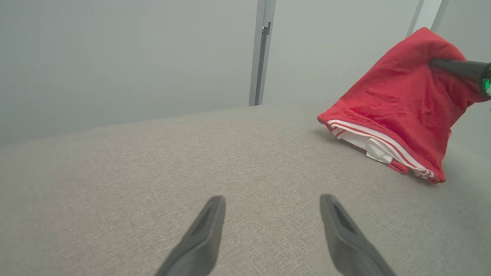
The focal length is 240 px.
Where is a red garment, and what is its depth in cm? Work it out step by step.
Pixel: (407, 100)
Endpoints: (387, 136), (438, 36)
Apparent size = √((438 - 387)² + (136 - 36)²) = 112 px
True size ≈ 15.7 cm
Distance from the camera = focal length × true size / apparent size = 240 × 15.7 / 112 = 33.6 cm
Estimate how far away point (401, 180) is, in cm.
32.3
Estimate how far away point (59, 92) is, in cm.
48.6
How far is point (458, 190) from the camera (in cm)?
34.6
